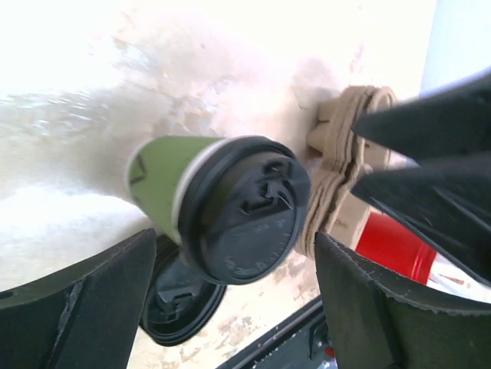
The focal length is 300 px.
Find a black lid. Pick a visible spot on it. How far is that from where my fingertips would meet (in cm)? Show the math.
Where the fingertips would meet: pixel (233, 236), depth ≈ 14.8 cm
Black lid: pixel (242, 214), depth ≈ 15.8 cm
Forward = object depth - fingertip depth = 15.8 - 14.8 = 1.0 cm
Right of the fingertips ≈ 0.4 cm
Down from the fingertips ≈ -1.0 cm
Straight-line distance = √(forward² + right² + down²) = √(1.0² + 0.4² + (-1.0)²) = 1.5 cm
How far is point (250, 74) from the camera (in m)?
0.297
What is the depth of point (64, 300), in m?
0.073
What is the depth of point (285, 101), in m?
0.343
